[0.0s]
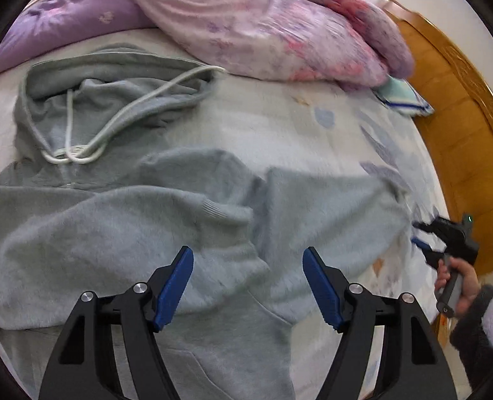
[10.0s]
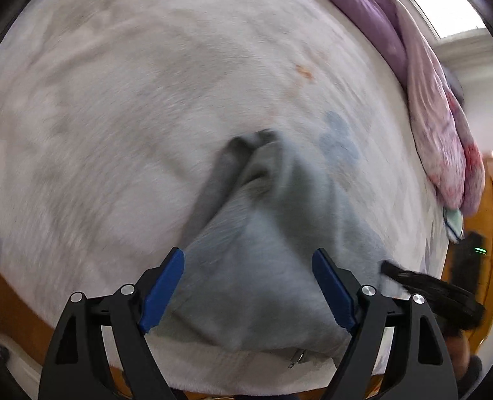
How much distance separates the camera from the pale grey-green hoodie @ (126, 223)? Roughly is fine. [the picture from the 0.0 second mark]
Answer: 17 centimeters
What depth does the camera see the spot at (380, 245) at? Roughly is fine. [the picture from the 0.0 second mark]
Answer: 30 centimeters
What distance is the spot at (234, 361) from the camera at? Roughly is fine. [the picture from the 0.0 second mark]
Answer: 17 centimeters
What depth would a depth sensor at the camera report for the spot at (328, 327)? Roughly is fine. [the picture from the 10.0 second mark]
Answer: 18 centimeters
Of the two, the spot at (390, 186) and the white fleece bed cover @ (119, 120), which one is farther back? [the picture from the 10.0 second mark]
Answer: The spot at (390, 186)
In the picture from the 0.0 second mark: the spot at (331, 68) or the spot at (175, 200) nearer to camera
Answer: The spot at (175, 200)
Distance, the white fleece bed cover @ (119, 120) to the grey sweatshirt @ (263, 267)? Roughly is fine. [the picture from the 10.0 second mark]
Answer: 20 centimeters
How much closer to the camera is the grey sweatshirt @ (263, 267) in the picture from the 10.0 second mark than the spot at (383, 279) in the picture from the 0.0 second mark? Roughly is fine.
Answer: 12 centimeters
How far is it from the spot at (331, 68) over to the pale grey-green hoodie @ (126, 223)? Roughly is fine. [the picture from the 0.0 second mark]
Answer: 48 centimeters
